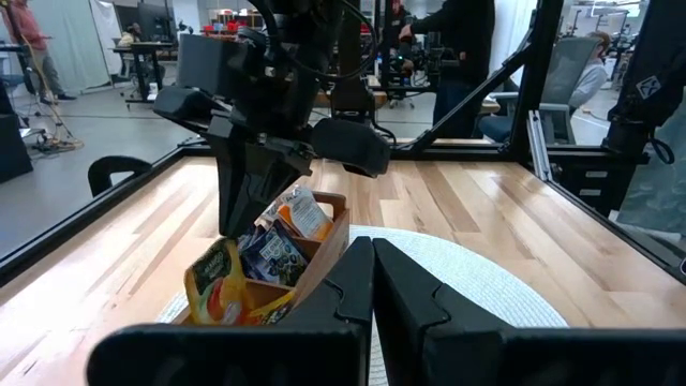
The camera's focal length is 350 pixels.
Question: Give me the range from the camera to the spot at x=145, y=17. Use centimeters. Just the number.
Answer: 411.7

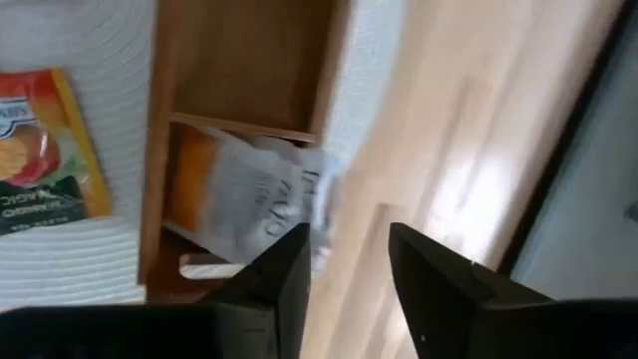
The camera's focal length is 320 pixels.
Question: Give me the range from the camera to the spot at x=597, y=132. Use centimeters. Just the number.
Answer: 33.4

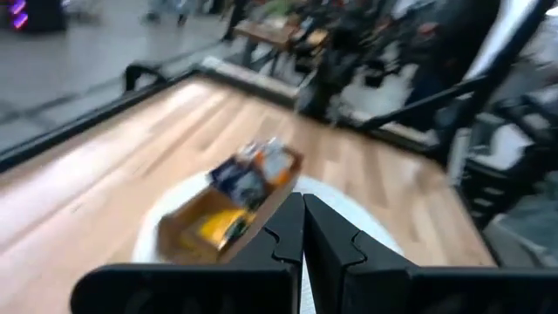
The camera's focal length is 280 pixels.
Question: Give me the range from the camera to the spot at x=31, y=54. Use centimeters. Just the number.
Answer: 251.6

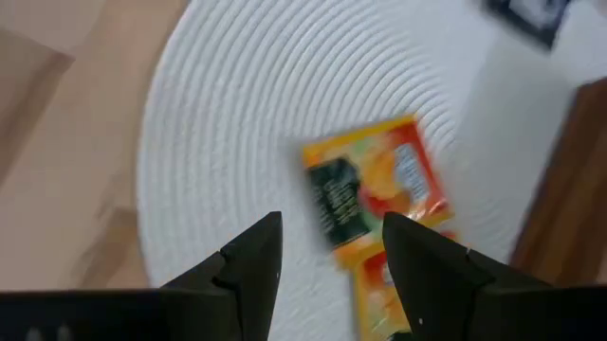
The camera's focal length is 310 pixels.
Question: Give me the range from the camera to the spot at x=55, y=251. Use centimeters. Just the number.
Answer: 13.1

